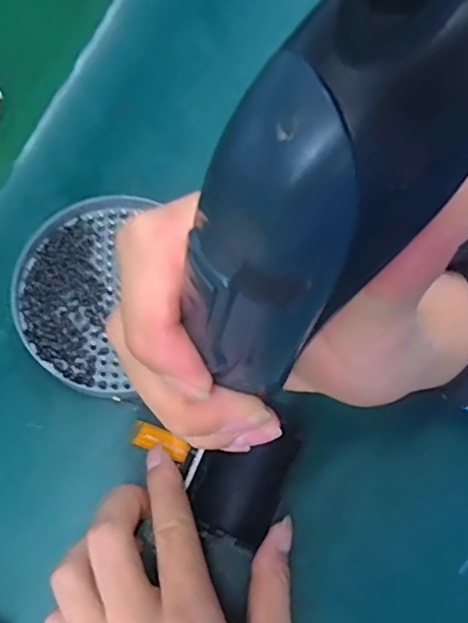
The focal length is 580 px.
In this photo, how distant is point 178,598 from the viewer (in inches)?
8.94

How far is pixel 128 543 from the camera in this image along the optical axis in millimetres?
242

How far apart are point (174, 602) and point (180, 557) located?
0.019m

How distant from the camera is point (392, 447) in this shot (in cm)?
32.3

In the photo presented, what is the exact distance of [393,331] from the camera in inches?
6.11

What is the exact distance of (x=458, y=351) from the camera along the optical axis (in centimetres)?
22.1

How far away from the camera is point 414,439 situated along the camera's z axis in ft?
1.055

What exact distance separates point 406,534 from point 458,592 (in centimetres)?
3.8

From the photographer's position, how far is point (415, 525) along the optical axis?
0.313m

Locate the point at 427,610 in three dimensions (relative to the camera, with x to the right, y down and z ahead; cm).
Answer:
(10.2, 15.8, 29.9)

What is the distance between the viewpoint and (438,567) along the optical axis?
0.306 metres

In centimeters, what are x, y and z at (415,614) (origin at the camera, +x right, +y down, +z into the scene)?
(9.5, 16.0, 29.8)

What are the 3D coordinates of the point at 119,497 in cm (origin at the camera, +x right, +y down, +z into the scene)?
(-5.4, 8.8, 26.2)

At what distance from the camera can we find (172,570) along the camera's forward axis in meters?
0.236

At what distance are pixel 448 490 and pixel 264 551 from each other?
0.363ft

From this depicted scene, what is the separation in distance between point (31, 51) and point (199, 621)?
0.371 meters
